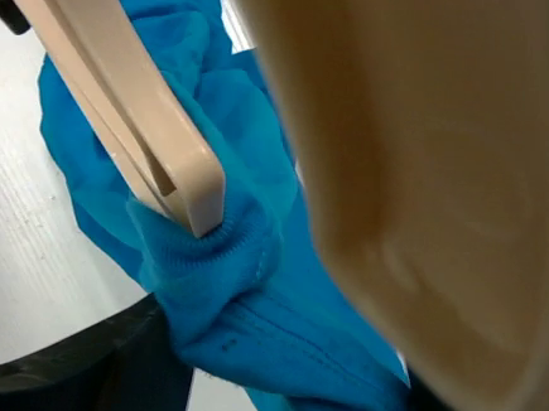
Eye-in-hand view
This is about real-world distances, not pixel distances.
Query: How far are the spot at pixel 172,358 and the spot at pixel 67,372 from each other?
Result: about 0.047 m
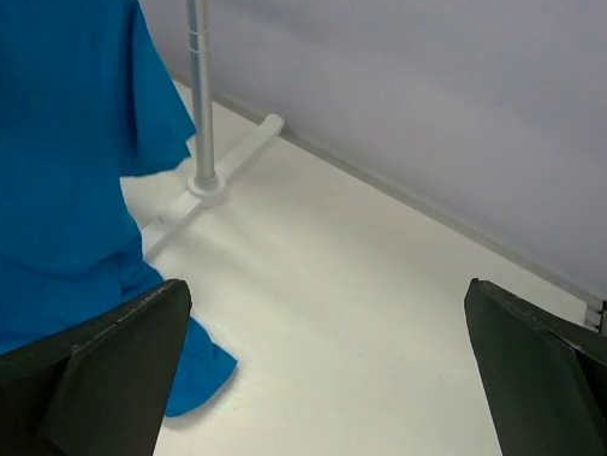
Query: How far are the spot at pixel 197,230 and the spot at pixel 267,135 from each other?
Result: about 0.207 m
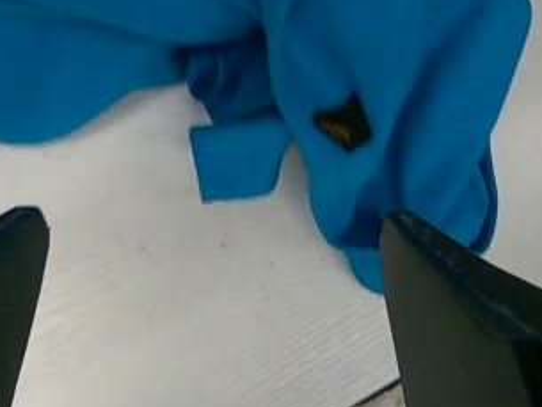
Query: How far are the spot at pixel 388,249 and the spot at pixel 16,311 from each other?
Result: about 0.075 m
